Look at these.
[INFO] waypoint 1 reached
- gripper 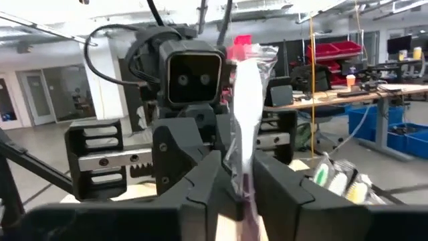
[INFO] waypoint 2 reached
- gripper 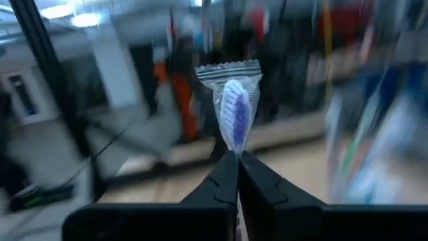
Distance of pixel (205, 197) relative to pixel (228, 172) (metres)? 0.02 meters
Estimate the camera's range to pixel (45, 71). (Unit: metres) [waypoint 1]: 4.68 meters
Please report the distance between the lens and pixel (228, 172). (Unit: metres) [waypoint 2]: 0.08 meters
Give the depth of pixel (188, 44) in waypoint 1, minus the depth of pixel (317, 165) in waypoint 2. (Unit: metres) -0.26 meters
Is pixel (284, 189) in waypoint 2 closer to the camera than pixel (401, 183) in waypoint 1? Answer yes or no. yes
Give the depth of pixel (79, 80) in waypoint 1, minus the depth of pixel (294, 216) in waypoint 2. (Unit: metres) 4.77 meters
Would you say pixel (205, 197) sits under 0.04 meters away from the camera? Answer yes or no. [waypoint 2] no
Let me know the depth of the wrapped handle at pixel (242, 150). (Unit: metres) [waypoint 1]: 0.10 meters
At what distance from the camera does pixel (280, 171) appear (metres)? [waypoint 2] 0.46 meters
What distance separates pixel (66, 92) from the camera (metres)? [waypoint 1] 4.81 meters
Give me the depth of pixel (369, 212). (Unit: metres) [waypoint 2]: 0.03 meters
